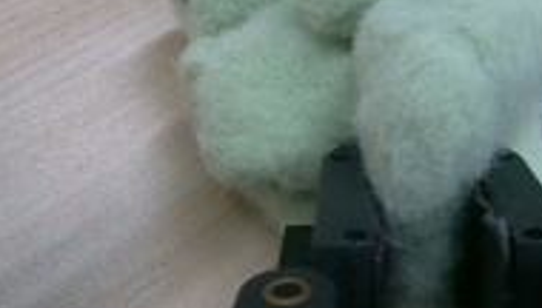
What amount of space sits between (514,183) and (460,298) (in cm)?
1.9

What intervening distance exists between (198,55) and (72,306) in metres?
0.046

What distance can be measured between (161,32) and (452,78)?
77 millimetres

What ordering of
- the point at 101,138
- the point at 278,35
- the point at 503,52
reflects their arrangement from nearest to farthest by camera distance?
the point at 503,52 → the point at 278,35 → the point at 101,138

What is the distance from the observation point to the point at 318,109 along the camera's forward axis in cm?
9.7

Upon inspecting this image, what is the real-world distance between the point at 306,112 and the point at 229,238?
3.6 centimetres

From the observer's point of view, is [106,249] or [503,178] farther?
[106,249]

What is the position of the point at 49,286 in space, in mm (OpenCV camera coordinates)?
(-36, 22, 109)

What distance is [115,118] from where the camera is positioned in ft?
0.409

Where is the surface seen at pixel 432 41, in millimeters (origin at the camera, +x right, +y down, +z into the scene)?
(21, -14, 77)

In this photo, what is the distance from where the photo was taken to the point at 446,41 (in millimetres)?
77

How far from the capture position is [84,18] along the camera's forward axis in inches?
5.15

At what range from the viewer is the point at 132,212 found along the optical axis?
118 mm

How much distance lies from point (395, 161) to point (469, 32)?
0.020 m

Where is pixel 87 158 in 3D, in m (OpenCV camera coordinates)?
(-0.033, 0.001, 0.120)

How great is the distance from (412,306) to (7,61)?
8.6cm

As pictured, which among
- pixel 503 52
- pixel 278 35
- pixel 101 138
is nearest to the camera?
pixel 503 52

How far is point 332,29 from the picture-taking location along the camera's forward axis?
0.095m

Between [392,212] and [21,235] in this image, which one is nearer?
[392,212]

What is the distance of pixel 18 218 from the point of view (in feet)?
0.367

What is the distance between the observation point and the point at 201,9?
0.112 metres

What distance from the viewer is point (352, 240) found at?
7.4 centimetres

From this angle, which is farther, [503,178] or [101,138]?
[101,138]
